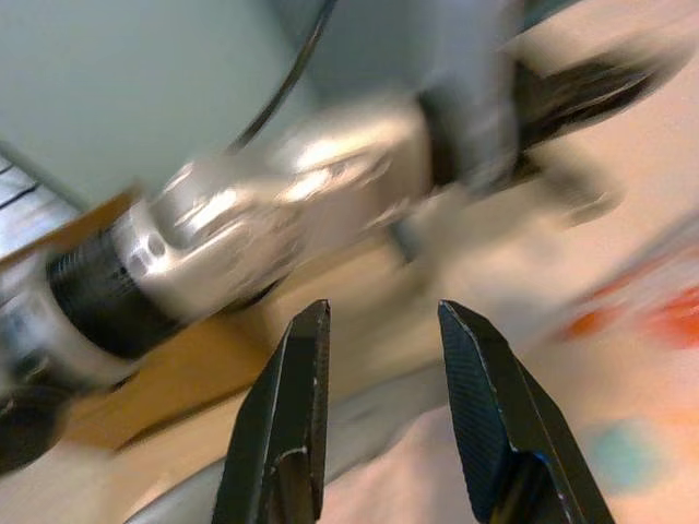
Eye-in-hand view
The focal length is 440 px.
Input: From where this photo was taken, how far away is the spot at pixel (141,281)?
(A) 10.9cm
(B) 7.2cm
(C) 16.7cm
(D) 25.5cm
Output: (C)
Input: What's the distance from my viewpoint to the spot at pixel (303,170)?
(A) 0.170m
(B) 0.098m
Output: (A)
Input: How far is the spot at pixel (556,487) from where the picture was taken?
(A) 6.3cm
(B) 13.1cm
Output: (A)
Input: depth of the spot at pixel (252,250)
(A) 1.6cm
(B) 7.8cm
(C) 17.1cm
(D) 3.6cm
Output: (C)
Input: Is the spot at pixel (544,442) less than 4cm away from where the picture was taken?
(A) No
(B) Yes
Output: (A)
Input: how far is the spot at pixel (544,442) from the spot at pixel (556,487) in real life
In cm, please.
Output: 0.7cm
